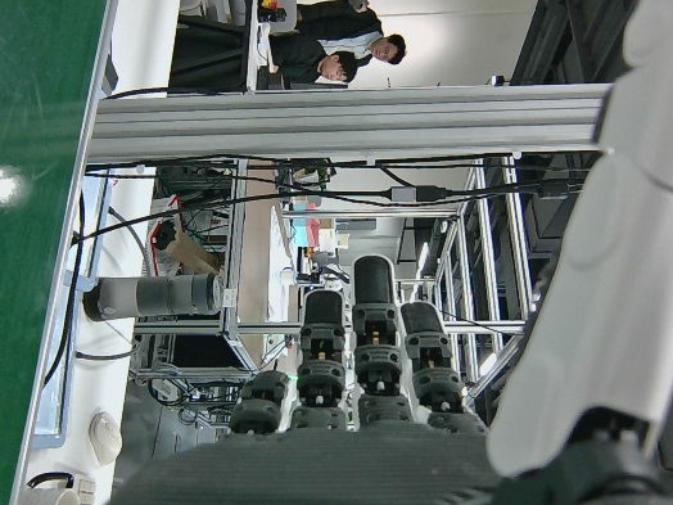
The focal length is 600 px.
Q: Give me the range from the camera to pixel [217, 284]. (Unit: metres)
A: roughly 1.083 m
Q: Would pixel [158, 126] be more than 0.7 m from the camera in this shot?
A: no
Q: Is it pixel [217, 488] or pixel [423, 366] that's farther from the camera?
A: pixel [423, 366]
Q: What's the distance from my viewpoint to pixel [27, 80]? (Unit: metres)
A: roughly 0.356 m
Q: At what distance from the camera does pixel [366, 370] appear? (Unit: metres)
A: roughly 0.207 m
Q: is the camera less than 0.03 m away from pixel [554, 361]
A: no
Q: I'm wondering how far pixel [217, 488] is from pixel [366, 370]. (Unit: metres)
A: roughly 0.127 m
